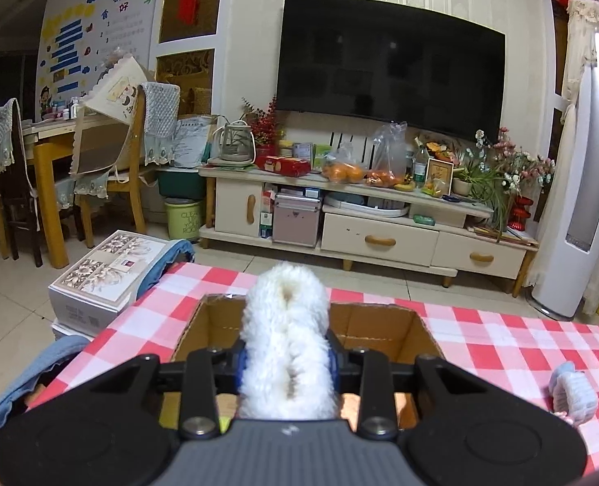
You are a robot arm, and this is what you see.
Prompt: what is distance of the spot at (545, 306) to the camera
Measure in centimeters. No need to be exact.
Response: Approx. 118 cm

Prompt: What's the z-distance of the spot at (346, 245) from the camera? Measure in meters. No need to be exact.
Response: Approx. 1.36 m

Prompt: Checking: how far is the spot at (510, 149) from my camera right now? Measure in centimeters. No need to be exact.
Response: Approx. 126 cm

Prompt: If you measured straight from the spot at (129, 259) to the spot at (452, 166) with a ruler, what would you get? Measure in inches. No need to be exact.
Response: Approx. 54 in

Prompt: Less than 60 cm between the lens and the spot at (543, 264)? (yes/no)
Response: No

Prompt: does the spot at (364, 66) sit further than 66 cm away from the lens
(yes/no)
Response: Yes

